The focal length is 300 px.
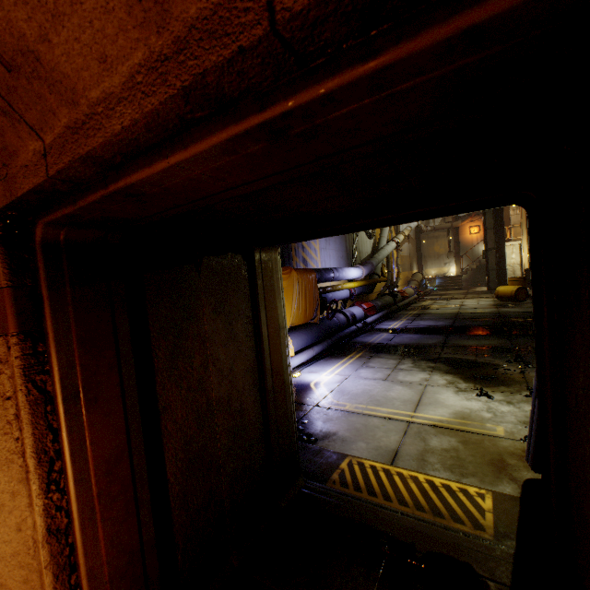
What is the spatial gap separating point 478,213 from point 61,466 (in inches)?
1285

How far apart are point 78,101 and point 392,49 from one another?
2.51ft

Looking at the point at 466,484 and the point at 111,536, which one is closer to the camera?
the point at 111,536

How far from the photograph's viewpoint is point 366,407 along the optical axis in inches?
185

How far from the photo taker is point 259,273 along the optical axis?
2541mm

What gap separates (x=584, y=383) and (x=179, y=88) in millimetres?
1598

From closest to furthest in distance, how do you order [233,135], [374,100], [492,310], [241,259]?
[374,100], [233,135], [241,259], [492,310]

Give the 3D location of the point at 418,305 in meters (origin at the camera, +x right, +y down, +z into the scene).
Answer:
(7.11, 0.61, 16.91)

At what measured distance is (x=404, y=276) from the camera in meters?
24.9

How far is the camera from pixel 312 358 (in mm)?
7559

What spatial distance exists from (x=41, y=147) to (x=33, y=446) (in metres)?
1.21

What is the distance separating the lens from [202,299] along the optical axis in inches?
81.5

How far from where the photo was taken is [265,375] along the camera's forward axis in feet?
8.34

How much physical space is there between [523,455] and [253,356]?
3.13 m

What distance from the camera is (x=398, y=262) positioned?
21.7 metres

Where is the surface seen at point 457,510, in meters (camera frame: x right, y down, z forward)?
(1.37, 1.81, 2.49)

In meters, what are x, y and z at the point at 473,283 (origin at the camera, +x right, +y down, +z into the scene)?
(16.88, -1.09, 27.92)

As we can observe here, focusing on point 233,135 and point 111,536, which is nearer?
point 233,135

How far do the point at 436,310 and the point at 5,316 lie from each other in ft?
51.0

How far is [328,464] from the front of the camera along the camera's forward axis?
10.8 ft

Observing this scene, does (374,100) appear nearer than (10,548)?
Yes

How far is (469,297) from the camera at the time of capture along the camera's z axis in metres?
18.7

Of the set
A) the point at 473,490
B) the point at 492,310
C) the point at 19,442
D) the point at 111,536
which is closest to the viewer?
the point at 19,442
